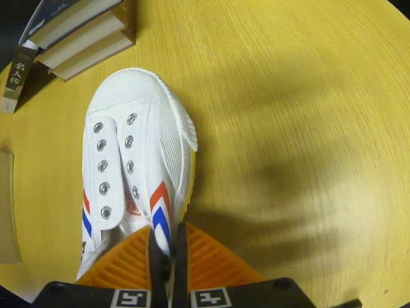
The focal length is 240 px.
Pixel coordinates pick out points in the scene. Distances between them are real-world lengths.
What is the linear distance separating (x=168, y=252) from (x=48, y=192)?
299mm

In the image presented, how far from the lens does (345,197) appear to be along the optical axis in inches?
6.80

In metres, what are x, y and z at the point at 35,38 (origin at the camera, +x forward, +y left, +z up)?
(0.248, 0.249, 0.194)

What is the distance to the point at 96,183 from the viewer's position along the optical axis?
15.0 centimetres

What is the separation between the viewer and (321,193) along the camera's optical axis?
0.598 feet

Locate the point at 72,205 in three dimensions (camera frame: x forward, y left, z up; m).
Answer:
(0.291, 0.182, -0.088)

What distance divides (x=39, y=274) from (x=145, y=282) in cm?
38.1

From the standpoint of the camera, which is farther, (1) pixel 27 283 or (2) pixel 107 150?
(1) pixel 27 283

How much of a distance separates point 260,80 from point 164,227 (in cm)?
18.4

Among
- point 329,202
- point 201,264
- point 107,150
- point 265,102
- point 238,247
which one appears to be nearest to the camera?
point 201,264

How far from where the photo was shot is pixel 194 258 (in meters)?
0.11

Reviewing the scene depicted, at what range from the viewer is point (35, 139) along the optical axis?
14.50 inches

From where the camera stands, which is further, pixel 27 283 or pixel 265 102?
pixel 27 283

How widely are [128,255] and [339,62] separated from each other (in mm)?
254

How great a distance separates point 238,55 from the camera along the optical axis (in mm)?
246

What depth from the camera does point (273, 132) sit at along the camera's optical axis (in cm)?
21.3

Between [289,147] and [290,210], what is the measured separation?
0.203ft

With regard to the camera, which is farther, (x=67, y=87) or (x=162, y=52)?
(x=67, y=87)

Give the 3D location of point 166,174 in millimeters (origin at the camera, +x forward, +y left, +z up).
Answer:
(141, 23, -14)

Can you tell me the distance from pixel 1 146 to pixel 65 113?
284mm

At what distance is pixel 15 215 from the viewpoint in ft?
1.13

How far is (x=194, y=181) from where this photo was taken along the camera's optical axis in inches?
9.09

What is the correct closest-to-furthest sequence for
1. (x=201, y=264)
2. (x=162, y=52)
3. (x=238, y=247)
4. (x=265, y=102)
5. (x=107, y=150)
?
(x=201, y=264)
(x=107, y=150)
(x=238, y=247)
(x=265, y=102)
(x=162, y=52)
